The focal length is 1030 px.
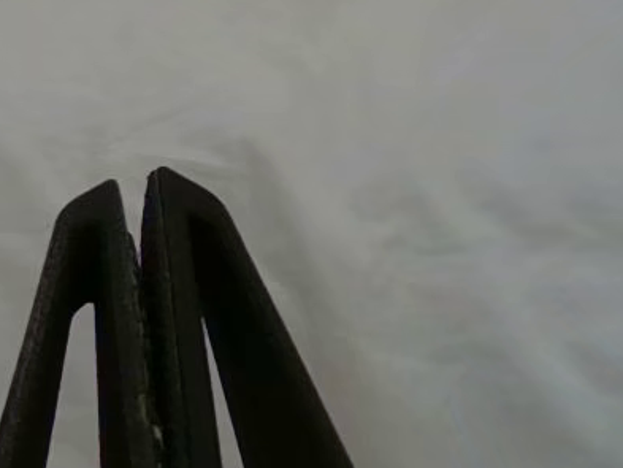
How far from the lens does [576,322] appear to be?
41.4 centimetres

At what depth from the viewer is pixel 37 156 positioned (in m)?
0.43

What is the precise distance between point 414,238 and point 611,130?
3.25 inches

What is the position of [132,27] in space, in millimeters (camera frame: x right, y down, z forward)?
(-82, -96, 467)

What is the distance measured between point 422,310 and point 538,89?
99mm

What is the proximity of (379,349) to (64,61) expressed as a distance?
0.610ft

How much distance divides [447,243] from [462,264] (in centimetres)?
1.0

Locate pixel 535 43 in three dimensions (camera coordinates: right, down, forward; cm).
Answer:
(8.7, -7.8, 45.4)

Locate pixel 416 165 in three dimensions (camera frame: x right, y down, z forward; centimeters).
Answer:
(4.0, -2.8, 44.2)

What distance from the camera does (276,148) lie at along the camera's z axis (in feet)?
1.44

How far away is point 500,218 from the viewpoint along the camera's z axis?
1.402 ft

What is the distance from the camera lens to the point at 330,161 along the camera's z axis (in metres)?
0.44

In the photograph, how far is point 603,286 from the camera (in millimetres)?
415

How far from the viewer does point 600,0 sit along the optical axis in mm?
462

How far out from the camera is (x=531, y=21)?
1.512 feet

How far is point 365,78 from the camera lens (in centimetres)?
45.9
